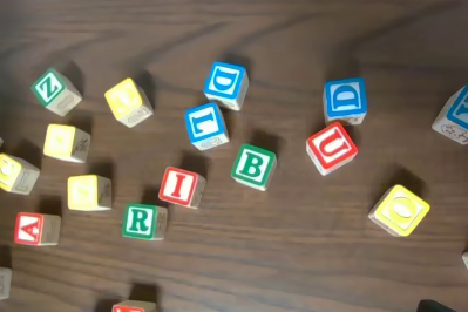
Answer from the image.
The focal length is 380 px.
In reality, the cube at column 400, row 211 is 1.3 inches wide.
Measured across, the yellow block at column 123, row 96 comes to 1.2 inches.
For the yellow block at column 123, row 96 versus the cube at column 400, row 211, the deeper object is the yellow block.
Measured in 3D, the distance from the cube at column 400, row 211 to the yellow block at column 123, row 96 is 10.0 inches.
